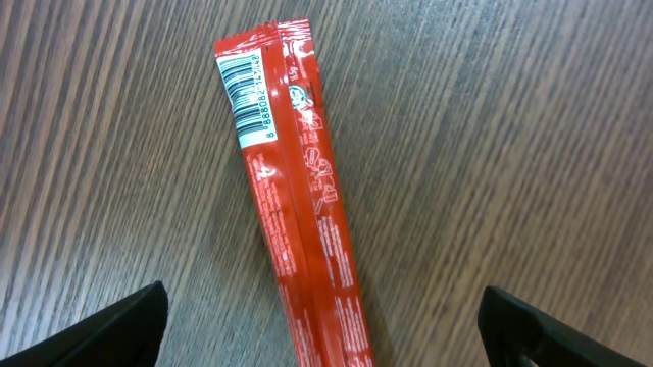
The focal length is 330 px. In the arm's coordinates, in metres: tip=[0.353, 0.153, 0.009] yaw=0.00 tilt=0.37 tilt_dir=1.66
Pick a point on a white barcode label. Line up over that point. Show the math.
White barcode label: pixel (241, 66)
Going straight down, the gripper lands at: (324, 287)
Error right in the image: about -0.028 m
Error up in the image: about 0.072 m
Image right, in the arm's axes = (cos(yaw), sin(yaw)) = (cos(0.00), sin(0.00)) = (1.000, 0.000)
Image up, in the arm's axes = (-sin(yaw), cos(yaw)) = (0.000, 1.000)
Move = error right * image right + error up * image up = -0.028 * (1.000, 0.000) + 0.072 * (0.000, 1.000) = (-0.028, 0.072) m
Goal = tip + move = (0.353, 0.153) + (-0.028, 0.072) = (0.325, 0.225) m
Length of the move = sqrt((-0.028)^2 + 0.072^2) = 0.077 m
Lined up already (within 0.02 m)? 0.077 >= 0.02, so no
